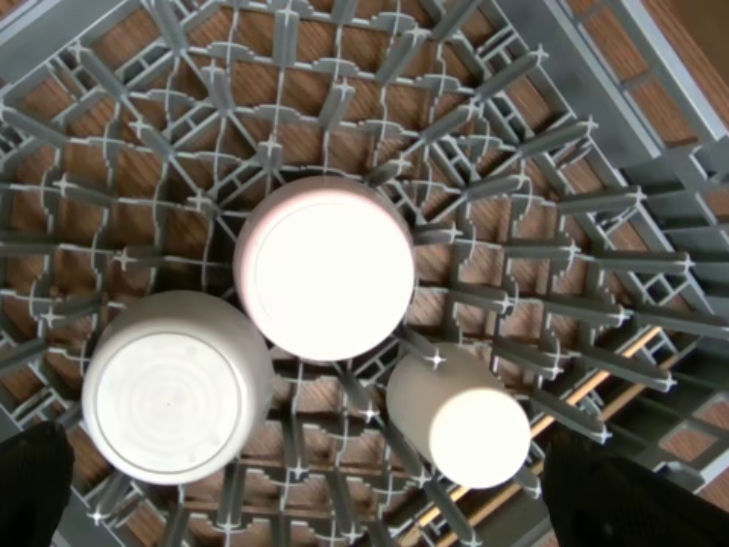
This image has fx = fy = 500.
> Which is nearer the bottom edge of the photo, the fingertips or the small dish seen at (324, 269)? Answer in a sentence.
The fingertips are nearer the bottom of the photo than the small dish seen at (324, 269).
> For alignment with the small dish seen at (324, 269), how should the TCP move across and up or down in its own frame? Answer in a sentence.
To line the gripper up with the small dish seen at (324, 269) in its own frame, it should move 0.3 inches to the right and 1.8 inches down.
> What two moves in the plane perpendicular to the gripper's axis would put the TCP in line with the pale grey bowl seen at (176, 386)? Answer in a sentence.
The alignment correction needed for the pale grey bowl seen at (176, 386) in the gripper's frame is 2.9 inches to the left and 4.2 inches down.
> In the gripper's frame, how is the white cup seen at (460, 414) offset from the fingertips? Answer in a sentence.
The fingertips will meet the white cup seen at (460, 414) after a gripper-frame move of 3.3 inches to the right, 4.6 inches down and 5.5 inches forward.
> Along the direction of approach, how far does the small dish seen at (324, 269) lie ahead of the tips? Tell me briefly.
Close to 7.1 inches.
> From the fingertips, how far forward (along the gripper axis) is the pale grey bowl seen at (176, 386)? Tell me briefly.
6.0 inches along the approach axis.
